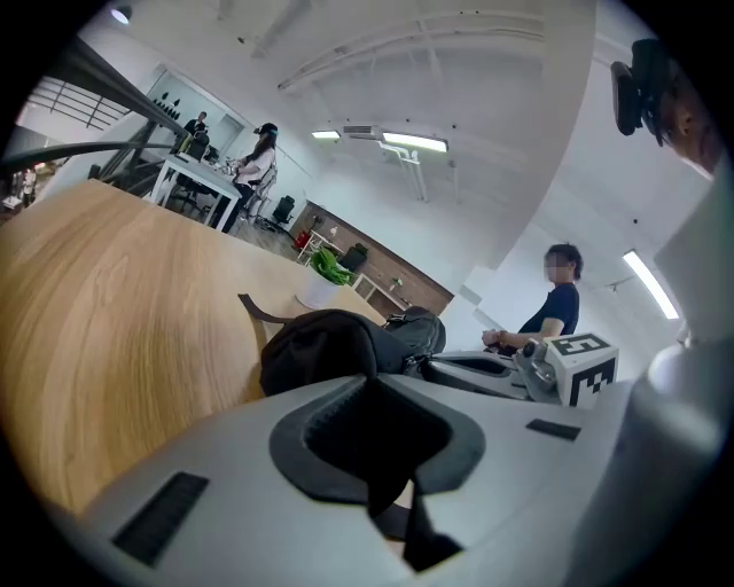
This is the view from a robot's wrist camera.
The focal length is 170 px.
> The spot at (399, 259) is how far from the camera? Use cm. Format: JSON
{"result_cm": 351.4}
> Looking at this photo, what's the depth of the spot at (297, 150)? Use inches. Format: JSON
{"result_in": 167.5}
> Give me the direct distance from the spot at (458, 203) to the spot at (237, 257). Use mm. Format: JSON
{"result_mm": 3851}
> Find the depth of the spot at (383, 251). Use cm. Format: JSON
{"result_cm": 370.1}
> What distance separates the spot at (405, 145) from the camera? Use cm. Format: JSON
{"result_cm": 238.1}
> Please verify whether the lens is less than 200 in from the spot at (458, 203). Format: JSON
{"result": true}
